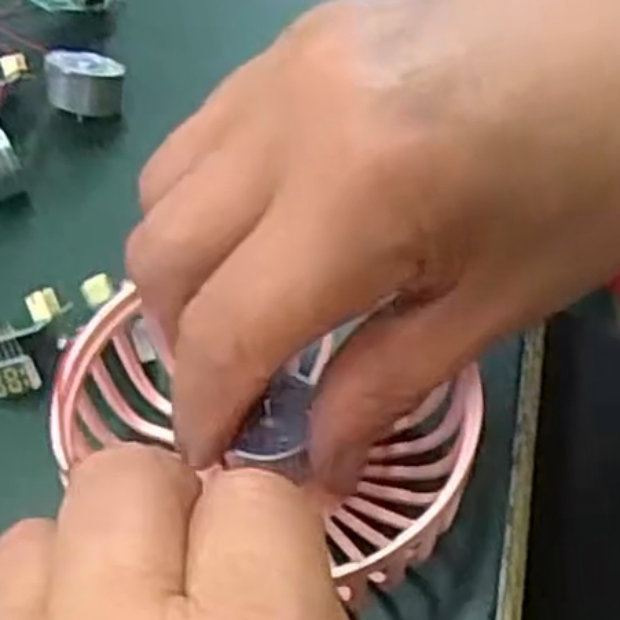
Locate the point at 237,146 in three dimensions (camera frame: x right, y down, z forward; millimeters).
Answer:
(-14, -31, 201)

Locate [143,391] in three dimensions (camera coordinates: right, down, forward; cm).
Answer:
(-4.1, 2.0, 25.3)

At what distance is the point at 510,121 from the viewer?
0.18 meters

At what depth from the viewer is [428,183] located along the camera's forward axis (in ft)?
0.58

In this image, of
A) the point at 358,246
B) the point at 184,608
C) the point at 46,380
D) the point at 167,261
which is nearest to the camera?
the point at 184,608

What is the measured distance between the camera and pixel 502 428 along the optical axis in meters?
0.26

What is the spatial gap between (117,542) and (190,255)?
0.227ft

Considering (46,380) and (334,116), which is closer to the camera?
(334,116)

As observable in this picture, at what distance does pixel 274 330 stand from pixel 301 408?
0.04 m

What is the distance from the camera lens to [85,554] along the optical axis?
5.72 inches

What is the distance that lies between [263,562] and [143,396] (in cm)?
11.4

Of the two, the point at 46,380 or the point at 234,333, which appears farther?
the point at 46,380

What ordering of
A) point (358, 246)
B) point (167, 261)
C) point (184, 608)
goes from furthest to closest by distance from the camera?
point (167, 261) → point (358, 246) → point (184, 608)

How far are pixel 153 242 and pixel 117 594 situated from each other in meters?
0.09

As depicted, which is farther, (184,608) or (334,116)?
(334,116)

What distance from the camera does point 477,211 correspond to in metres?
0.18

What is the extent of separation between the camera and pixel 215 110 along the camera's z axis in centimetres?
21.5

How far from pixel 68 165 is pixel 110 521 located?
0.18 metres

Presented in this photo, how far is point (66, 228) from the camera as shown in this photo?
30.2 centimetres

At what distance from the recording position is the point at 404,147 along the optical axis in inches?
7.00

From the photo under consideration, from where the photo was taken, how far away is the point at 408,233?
0.18 metres

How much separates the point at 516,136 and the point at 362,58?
32 mm

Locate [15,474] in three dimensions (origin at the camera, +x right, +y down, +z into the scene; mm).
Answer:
(-73, 41, 253)
